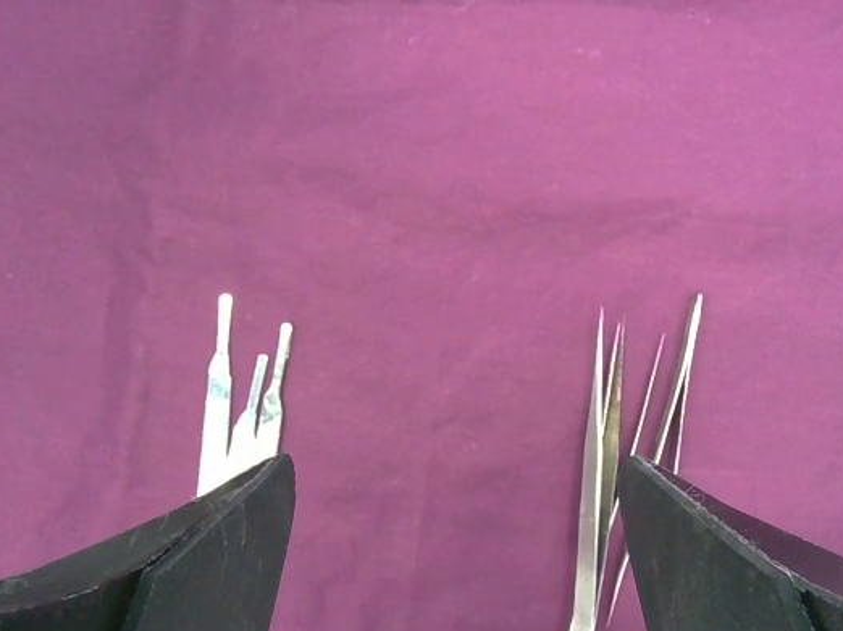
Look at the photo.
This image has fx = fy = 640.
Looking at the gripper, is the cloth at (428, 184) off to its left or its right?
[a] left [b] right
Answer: [a]
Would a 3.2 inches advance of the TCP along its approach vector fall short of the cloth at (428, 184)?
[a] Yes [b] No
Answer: [a]
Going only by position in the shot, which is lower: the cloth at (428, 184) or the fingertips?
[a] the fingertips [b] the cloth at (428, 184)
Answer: [a]
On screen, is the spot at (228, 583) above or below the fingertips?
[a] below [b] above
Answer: [a]
